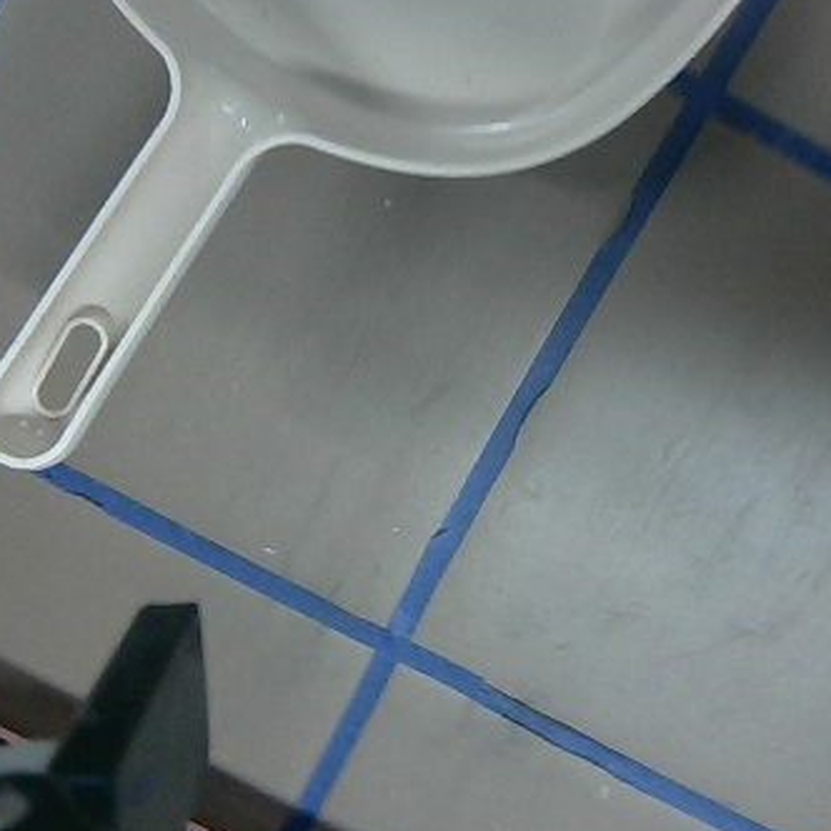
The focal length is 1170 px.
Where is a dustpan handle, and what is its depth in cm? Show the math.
Position in the image: (46, 389)
Edges: (79, 246), (163, 305)
Apparent size = √((163 - 79)² + (305 - 246)²) = 103 px
Actual size ≈ 3.1 cm
Depth = focal length · actual size / apparent size = 1170 · 3.1 / 103 = 35.2 cm
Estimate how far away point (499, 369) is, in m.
0.43
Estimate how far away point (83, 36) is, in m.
0.41
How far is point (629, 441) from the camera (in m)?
0.43
